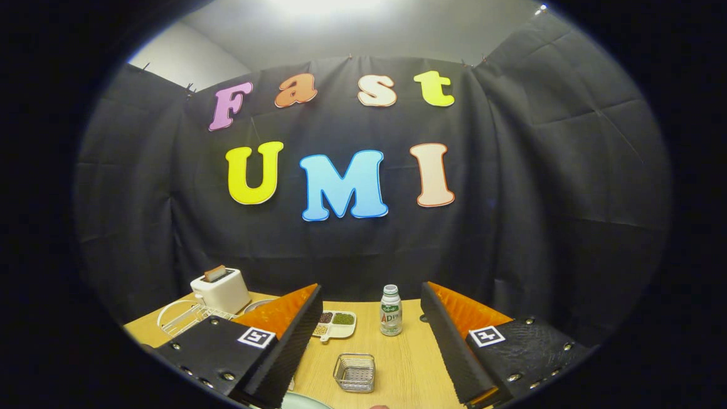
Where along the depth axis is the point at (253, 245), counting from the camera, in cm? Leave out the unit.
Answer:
80.0
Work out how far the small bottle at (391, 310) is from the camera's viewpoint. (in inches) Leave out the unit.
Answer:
17.6
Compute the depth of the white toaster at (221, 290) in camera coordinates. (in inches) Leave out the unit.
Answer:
19.5
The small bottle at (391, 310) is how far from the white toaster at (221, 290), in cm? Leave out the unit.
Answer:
53.7
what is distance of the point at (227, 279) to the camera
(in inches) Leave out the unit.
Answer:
21.5
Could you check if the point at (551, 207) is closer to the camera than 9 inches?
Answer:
Nope.
